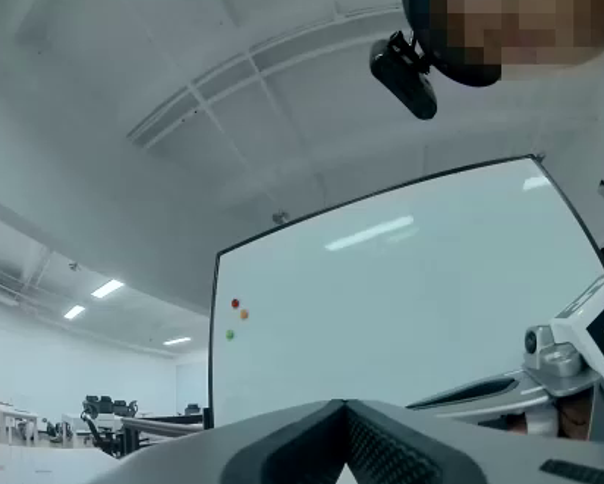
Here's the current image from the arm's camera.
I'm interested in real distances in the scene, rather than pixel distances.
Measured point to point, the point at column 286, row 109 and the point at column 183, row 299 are 2.2 m apart.
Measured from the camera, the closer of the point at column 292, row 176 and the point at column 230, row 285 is the point at column 230, row 285.
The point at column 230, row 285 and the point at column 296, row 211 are 2.3 m apart.
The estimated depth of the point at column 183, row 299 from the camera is 2.2 m.
